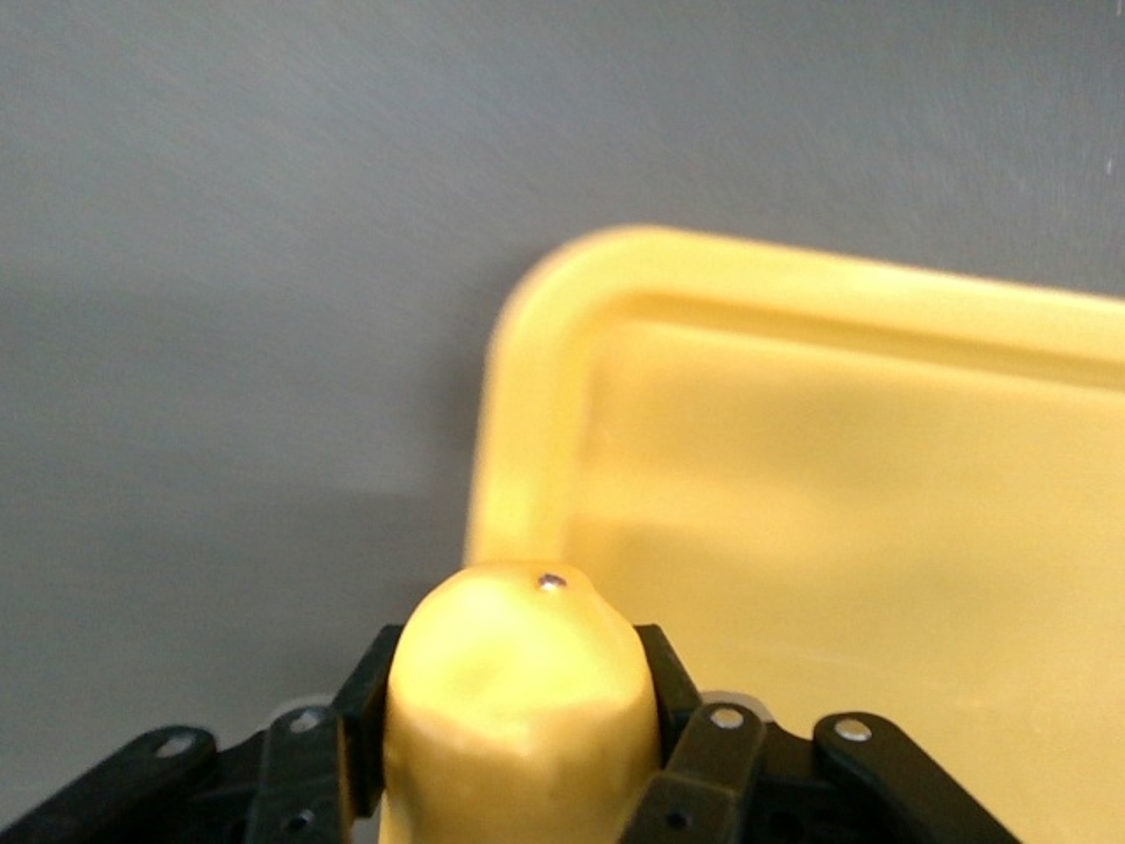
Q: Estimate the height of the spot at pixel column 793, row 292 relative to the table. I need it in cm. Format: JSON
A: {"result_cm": 2.3}
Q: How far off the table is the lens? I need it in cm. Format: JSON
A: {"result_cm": 19.3}
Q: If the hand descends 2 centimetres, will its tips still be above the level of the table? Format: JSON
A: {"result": true}
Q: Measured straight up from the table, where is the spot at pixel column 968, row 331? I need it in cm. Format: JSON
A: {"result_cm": 1.8}
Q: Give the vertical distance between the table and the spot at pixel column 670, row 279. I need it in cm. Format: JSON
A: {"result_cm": 2.3}
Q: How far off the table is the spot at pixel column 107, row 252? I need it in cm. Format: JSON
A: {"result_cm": 0.0}
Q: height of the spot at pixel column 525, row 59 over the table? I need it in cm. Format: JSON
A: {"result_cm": 0.0}
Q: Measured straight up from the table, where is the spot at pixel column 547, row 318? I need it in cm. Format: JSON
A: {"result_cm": 2.6}
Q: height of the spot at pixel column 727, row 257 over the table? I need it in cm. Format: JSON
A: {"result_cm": 2.5}
